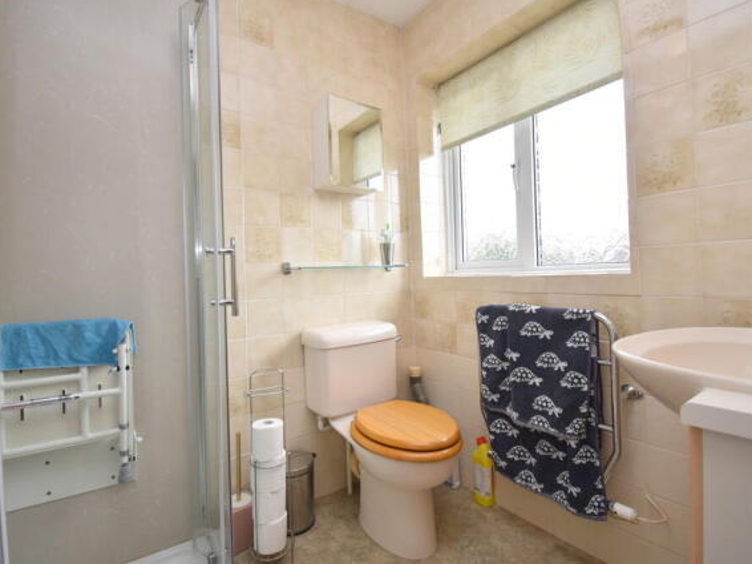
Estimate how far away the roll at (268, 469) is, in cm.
126.5
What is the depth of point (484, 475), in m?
1.493
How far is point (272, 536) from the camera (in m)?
1.258
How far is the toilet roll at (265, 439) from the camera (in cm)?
131.7
